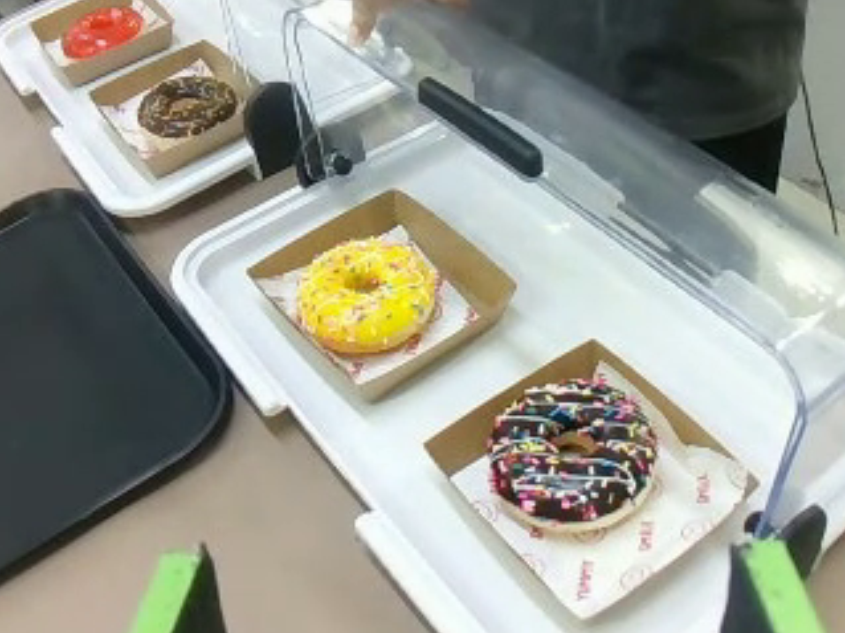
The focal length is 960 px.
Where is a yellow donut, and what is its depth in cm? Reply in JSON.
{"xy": [366, 292], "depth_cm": 61.5}
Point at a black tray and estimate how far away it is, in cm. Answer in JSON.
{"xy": [19, 377], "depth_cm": 64.2}
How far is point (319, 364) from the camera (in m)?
0.613
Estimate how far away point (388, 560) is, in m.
0.489
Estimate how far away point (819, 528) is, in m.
0.430
